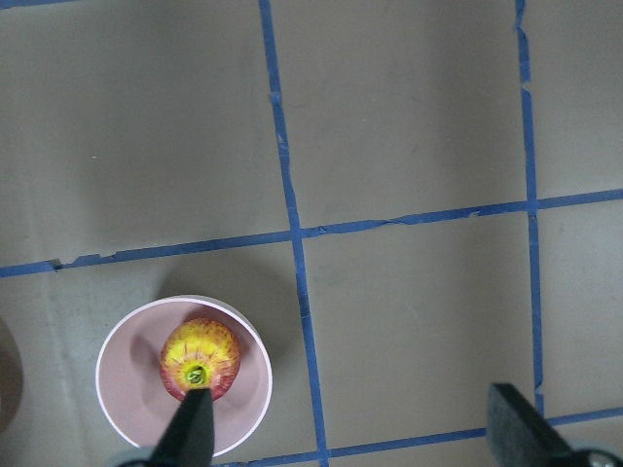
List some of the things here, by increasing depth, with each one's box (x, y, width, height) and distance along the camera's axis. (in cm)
1. red yellow apple: [160, 318, 80, 83]; 38.5 cm
2. pink bowl: [95, 296, 178, 160]; 41.6 cm

